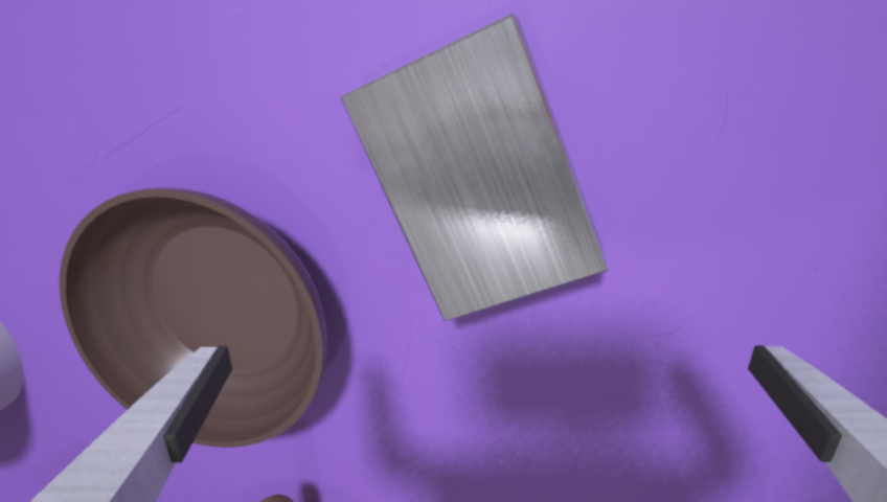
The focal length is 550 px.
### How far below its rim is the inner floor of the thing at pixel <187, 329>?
1.0 inches

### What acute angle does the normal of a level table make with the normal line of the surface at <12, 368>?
89 degrees

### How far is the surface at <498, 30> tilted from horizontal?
1 degree

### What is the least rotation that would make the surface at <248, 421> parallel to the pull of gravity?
27 degrees

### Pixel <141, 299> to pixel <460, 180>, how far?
5.9 inches

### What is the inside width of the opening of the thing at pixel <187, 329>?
3.9 inches

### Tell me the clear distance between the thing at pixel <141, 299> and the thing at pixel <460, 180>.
1.5 inches

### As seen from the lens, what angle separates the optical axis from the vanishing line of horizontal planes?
67 degrees

